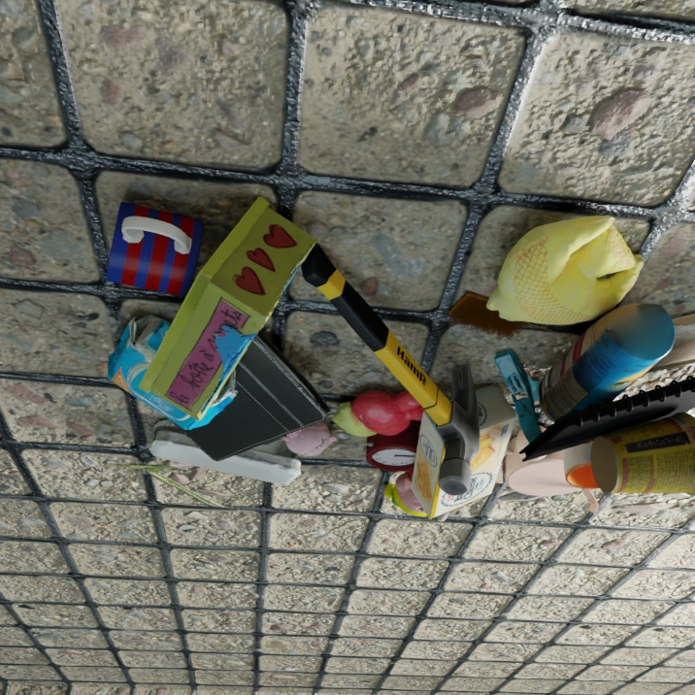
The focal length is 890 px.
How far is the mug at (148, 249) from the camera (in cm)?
81.7
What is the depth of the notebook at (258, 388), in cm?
107.6
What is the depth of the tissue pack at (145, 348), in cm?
101.0
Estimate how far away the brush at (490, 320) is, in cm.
99.1
